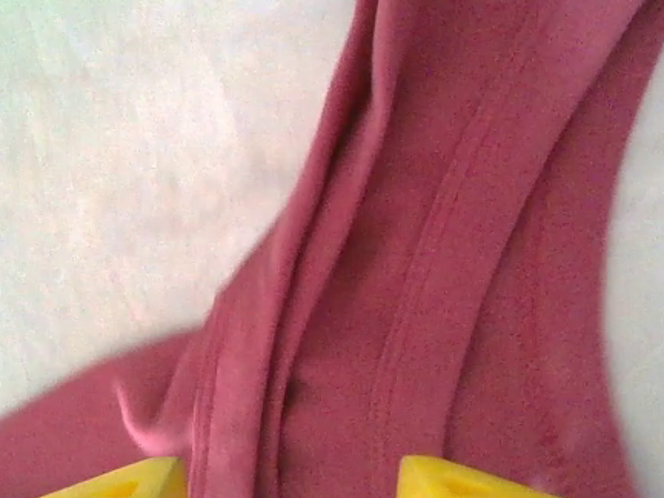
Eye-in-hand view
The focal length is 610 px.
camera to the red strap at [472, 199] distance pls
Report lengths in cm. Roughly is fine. 15 cm.
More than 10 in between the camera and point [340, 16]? No.
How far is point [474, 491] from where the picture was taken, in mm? 78 mm.
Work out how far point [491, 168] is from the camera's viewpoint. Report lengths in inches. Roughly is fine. 6 in.
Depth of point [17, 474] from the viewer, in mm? 209 mm.
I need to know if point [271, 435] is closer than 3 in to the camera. No.
